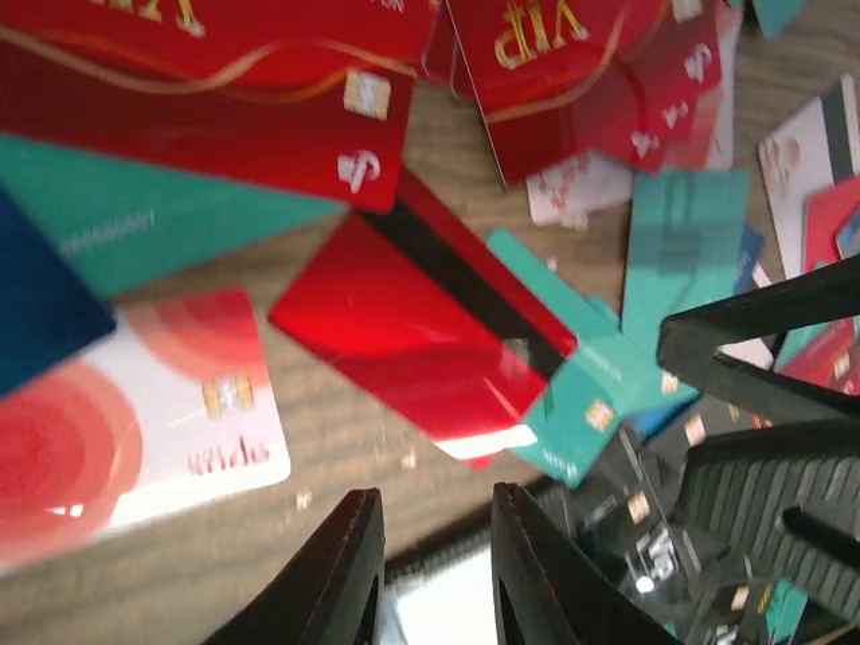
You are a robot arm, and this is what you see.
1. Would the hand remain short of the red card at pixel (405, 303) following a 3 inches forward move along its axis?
Nope
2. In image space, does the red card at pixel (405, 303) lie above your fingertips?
Yep
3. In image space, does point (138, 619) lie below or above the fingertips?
Below
